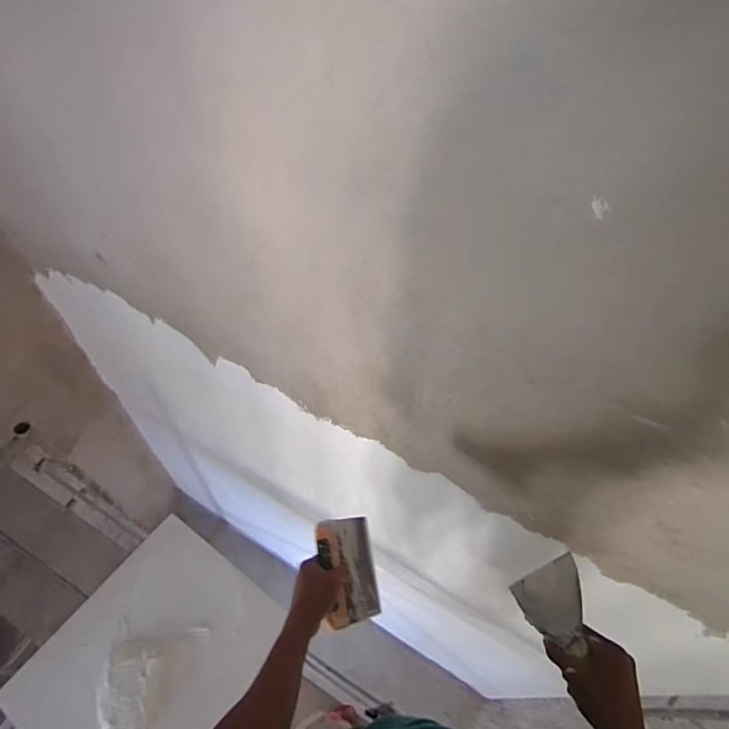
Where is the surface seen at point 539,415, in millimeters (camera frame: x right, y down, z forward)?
(253, 74, 656)

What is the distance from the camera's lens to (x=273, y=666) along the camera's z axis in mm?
532

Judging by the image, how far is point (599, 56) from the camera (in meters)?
0.339

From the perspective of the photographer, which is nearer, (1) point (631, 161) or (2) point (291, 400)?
(1) point (631, 161)

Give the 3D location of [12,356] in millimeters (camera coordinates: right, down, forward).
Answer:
(-1200, -26, 1546)

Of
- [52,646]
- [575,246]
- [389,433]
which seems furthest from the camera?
[52,646]

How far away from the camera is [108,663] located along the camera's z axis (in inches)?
52.37

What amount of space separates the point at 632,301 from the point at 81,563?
1889mm

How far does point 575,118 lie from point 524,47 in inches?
2.72

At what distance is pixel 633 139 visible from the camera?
36.7 cm

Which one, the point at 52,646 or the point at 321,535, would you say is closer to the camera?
the point at 321,535

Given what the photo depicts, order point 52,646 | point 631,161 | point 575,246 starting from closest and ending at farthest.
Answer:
1. point 631,161
2. point 575,246
3. point 52,646

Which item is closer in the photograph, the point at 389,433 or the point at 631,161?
the point at 631,161

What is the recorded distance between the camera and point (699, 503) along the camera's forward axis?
61.9 cm

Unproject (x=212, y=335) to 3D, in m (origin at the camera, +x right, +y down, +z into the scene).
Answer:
(-0.363, -0.069, 1.080)

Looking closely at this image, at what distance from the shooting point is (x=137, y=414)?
213.5 centimetres

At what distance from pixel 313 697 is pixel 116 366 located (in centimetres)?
138.2

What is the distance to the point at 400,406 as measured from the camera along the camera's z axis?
0.825 m

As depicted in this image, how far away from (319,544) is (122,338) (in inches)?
52.22

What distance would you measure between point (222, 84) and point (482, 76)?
328 millimetres

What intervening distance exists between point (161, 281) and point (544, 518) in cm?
95.6

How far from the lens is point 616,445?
0.610 meters

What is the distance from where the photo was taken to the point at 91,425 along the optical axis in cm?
201.0
